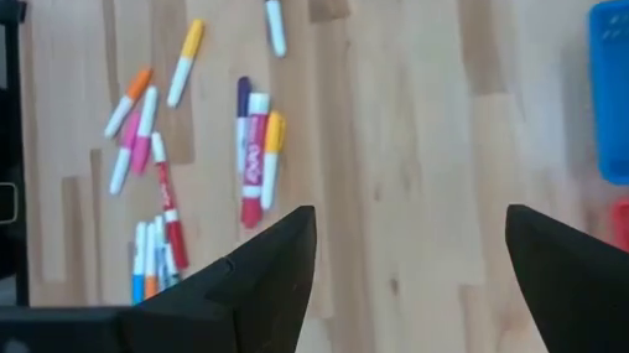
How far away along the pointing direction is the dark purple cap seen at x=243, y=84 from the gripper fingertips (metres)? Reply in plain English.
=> Only counting the approach direction, the dark purple cap seen at x=243, y=84 is forward of the fingertip plane by 0.276 metres.
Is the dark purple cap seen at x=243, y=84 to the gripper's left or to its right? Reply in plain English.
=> Relative to my fingers, the dark purple cap seen at x=243, y=84 is on my left.
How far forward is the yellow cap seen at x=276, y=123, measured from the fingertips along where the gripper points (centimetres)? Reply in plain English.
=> The approach-axis offset between the TCP and the yellow cap seen at x=276, y=123 is 24.8 centimetres.
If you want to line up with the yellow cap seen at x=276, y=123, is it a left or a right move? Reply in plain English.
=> In the photo, the yellow cap seen at x=276, y=123 is found to the left of the gripper.
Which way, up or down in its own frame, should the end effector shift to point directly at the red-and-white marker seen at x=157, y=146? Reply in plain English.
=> For pointing at the red-and-white marker seen at x=157, y=146, the required vertical shift in the tool frame is down.
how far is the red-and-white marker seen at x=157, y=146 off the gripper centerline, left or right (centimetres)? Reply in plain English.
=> Centering the tool tip on the red-and-white marker seen at x=157, y=146 calls for a sideways translation of 22.4 centimetres to the left.
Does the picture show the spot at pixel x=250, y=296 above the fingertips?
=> No.
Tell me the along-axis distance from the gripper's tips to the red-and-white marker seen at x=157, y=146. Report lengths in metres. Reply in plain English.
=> Moving straight along its axis, the tool tip reaches the level of the red-and-white marker seen at x=157, y=146 after 0.275 metres.
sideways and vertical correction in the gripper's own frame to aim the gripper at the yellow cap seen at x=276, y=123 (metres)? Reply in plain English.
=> To center the yellow cap seen at x=276, y=123 on the tool axis, the gripper moves 0.097 metres to the left and 0.048 metres down.
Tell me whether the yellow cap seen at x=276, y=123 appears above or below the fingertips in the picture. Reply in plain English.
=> The yellow cap seen at x=276, y=123 appears above the fingertips in the picture.
